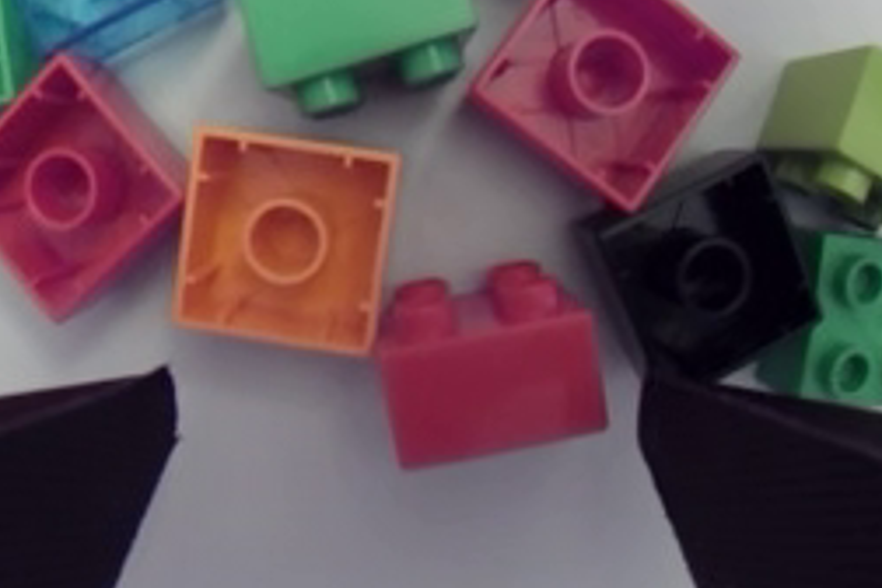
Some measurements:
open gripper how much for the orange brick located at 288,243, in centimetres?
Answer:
3 cm
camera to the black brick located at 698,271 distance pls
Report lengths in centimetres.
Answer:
13 cm
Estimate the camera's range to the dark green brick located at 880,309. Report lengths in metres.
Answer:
0.12 m
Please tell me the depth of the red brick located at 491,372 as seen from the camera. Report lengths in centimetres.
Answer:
11 cm
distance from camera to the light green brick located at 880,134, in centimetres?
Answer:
11 cm
